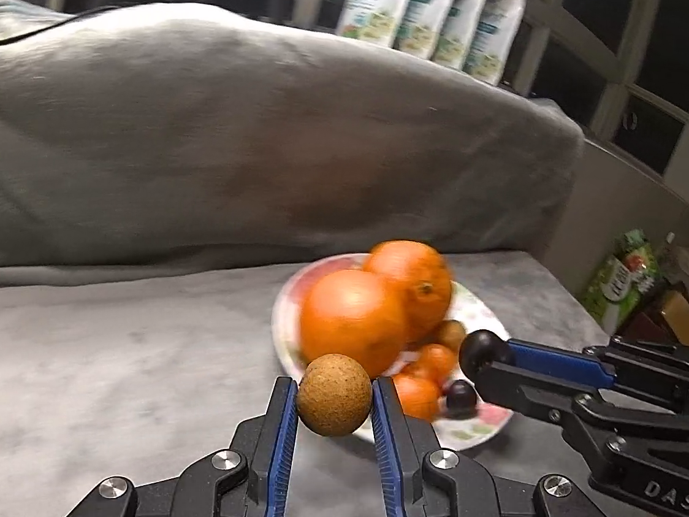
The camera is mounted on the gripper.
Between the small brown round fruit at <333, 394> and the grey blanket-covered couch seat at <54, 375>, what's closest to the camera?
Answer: The small brown round fruit
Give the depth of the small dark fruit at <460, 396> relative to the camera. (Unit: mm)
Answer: 218 mm
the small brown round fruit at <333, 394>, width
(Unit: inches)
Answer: 0.9 in
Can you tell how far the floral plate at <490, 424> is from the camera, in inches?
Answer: 8.2 in
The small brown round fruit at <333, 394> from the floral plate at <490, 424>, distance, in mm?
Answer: 149 mm
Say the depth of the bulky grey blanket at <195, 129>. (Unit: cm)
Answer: 21.5 cm
